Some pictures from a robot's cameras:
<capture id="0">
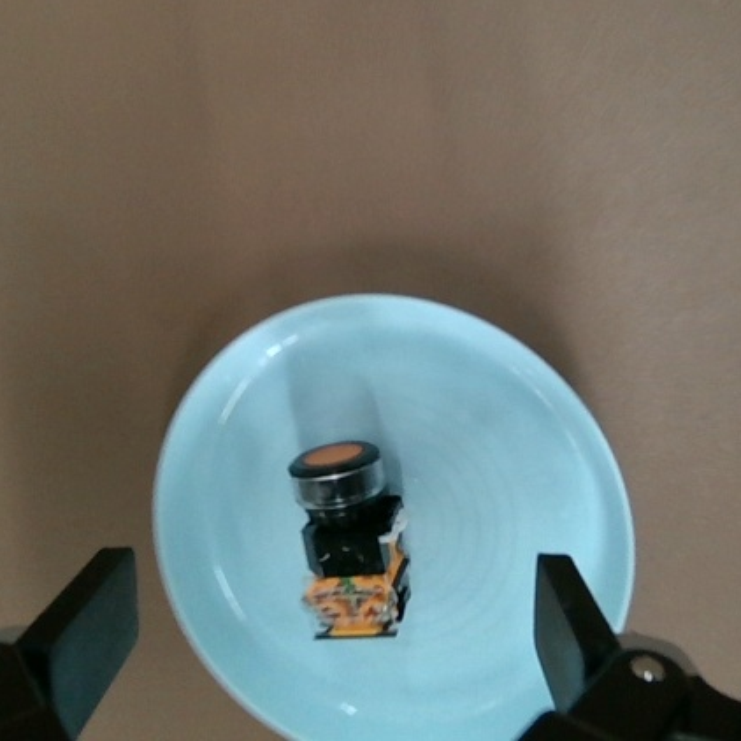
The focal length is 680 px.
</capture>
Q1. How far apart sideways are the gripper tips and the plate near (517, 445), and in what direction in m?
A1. 0.060 to the right

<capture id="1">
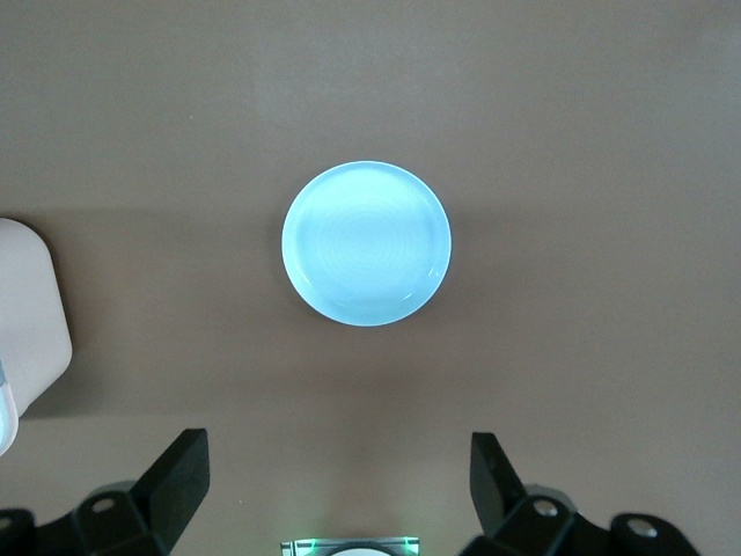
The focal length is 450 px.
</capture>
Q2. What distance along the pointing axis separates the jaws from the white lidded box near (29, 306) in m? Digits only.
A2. 0.282

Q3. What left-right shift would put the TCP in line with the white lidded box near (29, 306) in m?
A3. 0.328 to the left

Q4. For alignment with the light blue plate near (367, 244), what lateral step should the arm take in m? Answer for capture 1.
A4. 0.007 to the right

